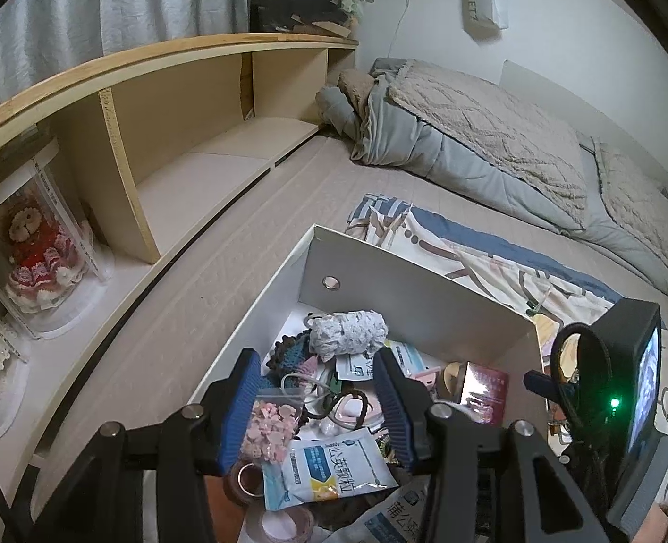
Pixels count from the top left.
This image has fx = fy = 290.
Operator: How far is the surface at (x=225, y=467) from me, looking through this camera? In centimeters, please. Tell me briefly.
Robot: That's 6.0 cm.
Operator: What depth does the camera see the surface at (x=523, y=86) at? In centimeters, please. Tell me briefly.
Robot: Looks like 75.2 cm.
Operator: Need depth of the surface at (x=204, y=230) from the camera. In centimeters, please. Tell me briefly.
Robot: The surface at (x=204, y=230) sits about 45.1 cm away.
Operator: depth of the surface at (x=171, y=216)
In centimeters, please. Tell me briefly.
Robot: Depth: 42.6 cm.
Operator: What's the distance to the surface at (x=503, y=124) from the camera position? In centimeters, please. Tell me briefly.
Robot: Its depth is about 64.4 cm.
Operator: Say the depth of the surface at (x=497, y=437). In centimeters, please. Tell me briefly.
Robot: I'd say 6.4 cm.
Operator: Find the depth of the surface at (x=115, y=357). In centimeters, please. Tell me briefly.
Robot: Looks like 27.4 cm.
